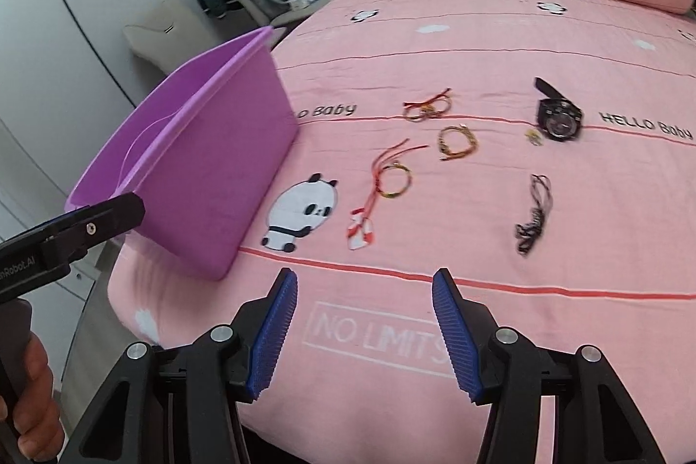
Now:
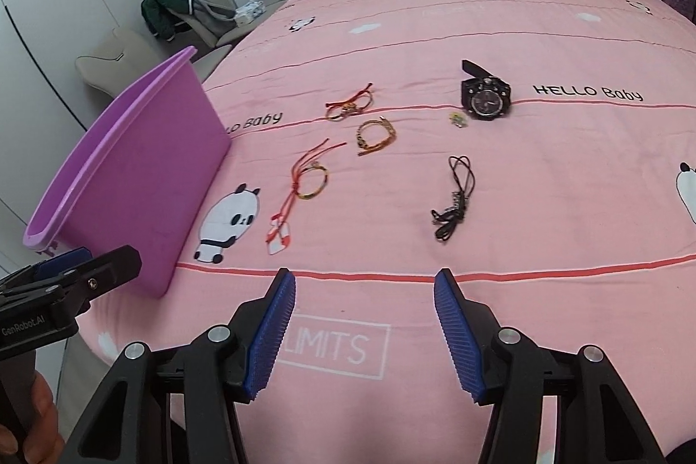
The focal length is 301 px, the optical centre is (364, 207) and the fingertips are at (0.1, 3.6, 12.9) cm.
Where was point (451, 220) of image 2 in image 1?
[532, 235]
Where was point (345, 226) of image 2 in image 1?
[430, 229]
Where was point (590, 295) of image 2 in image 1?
[637, 317]
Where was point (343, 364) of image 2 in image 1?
[426, 363]
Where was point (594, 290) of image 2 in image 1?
[641, 313]
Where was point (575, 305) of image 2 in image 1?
[625, 325]
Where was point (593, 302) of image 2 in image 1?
[639, 324]
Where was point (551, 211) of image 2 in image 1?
[614, 237]
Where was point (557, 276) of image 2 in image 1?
[615, 297]
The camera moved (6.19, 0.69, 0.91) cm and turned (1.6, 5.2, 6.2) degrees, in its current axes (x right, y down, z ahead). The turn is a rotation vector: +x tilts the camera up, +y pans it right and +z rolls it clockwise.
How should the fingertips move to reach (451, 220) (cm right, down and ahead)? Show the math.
Same point in image 1: (532, 235)
Lens distortion: too large to triangulate
Depth by eye ≈ 26.3 cm
Right of the camera ≈ 7.8 cm
Down from the camera ≈ 1.1 cm
From the fingertips = (right, down, depth) − fingertips = (7.8, 1.1, 26.3) − (0.1, 3.6, 12.9) = (7.7, -2.5, 13.4) cm
Between the fingers? no
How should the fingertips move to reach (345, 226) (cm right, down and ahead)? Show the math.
Same point in image 1: (430, 229)
Lens distortion: small
With the camera's turn undone = (430, 229) rotated by (-1.6, -5.2, -6.2) degrees = (404, 231)
Disparity in x = 404 − 345 = 59 px
Pixels from centre = 404 − 364 = 40 px
Depth = (focal length × move right − pixels from centre × move ahead) ÷ disparity = (301 × 6.19 − 40 × 0.91) ÷ 59 = (1863.19 − 36.4) ÷ 59 = 1826.79 ÷ 59 = 31.0 cm
Right of the camera = (x − centre x) × depth ÷ focal length = (345 − 364) × 31.0 ÷ 301 = -2.0 cm
Down from the camera = (y − centre y) × depth ÷ focal length = (226 − 207) × 31.0 ÷ 301 = 2.0 cm
From the fingertips = (right, down, depth) − fingertips = (-2.0, 2.0, 31.0) − (0.1, 3.6, 12.9) = (-2.1, -1.6, 18.1) cm
Between the fingers? no
